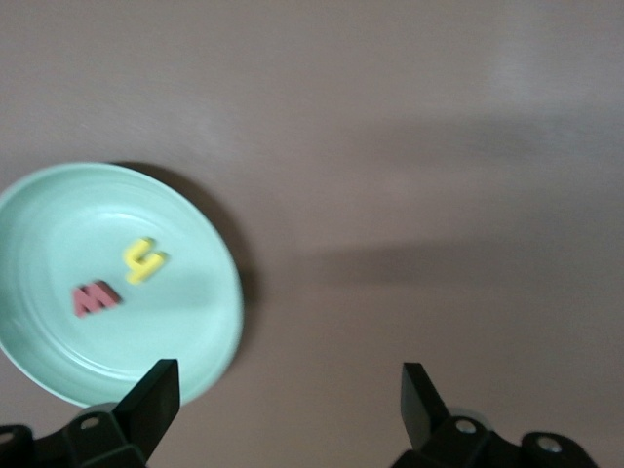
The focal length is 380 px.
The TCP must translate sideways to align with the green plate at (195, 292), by 3.3 inches to the left.
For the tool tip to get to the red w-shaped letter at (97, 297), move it 6.3 inches to the left, 0.2 inches up and 5.1 inches forward.
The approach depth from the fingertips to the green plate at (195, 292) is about 5.2 inches.
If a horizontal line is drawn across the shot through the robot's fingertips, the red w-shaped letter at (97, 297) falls above it.
